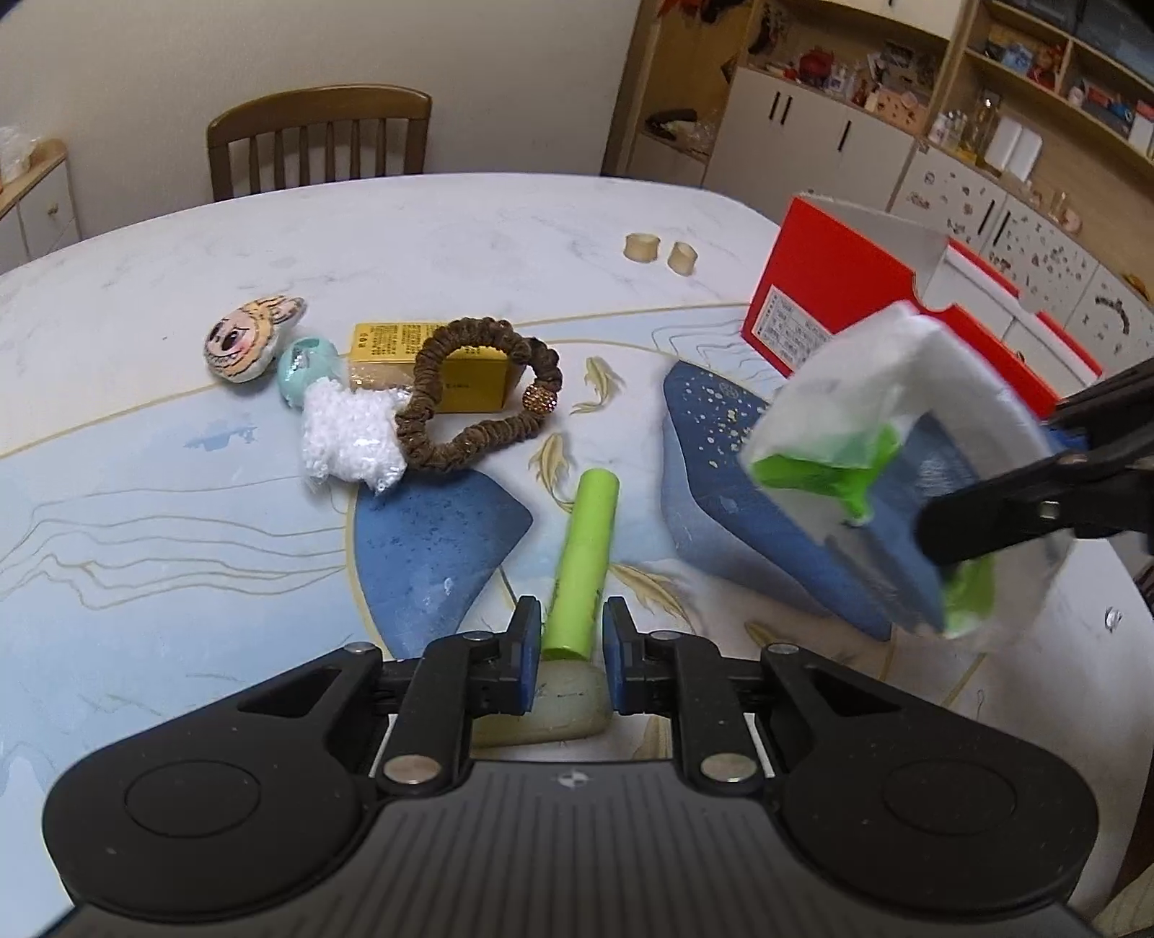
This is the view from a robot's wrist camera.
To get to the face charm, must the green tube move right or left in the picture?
Left.
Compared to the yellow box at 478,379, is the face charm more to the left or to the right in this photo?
Left.
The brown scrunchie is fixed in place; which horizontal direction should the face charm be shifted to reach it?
Right.
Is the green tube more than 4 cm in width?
Nope.
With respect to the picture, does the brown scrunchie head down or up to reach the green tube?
Down.
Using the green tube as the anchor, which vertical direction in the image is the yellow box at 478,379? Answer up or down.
Up.
